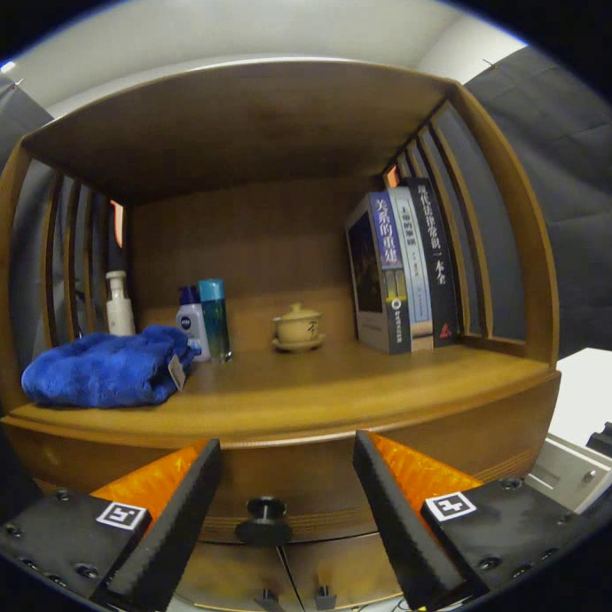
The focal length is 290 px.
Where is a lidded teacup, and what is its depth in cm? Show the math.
Position in the image: (298, 327)
Edges: (273, 327), (318, 327)
Apparent size = 318 - 273 = 45 px
True size ≈ 7.4 cm
Depth = focal length * true size / apparent size = 290 * 7.4 / 45 = 47.7 cm
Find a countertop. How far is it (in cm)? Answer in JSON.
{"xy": [320, 384], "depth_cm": 27.8}
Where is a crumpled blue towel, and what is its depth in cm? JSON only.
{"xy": [103, 370], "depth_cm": 22.9}
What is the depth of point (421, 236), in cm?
34.8
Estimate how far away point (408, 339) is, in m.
0.356
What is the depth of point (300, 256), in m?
0.543
